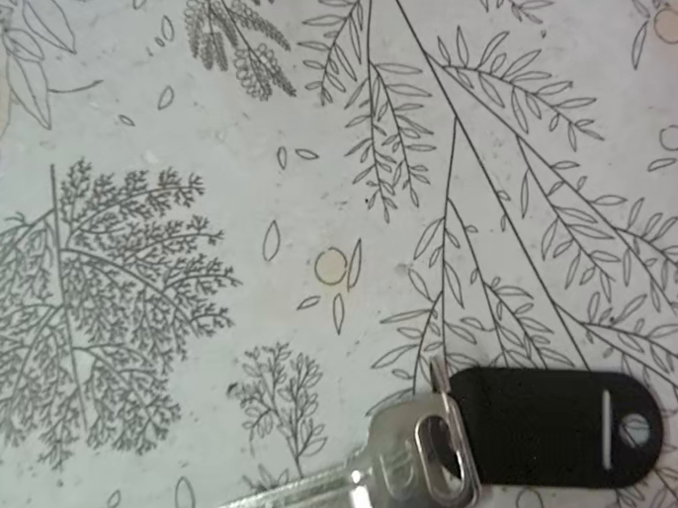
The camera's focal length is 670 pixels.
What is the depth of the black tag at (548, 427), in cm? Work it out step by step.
Actual size: about 4.2 cm
Edges: (463, 425), (663, 432)
Size in the image = sqrt((663 - 463)^2 + (432 - 425)^2) = 200 px
Distance from the camera = focal length * actual size / size in the image = 670 * 4.2 / 200 = 14.1 cm
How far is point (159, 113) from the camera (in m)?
0.152
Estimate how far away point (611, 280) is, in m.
0.148
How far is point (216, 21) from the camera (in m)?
0.157
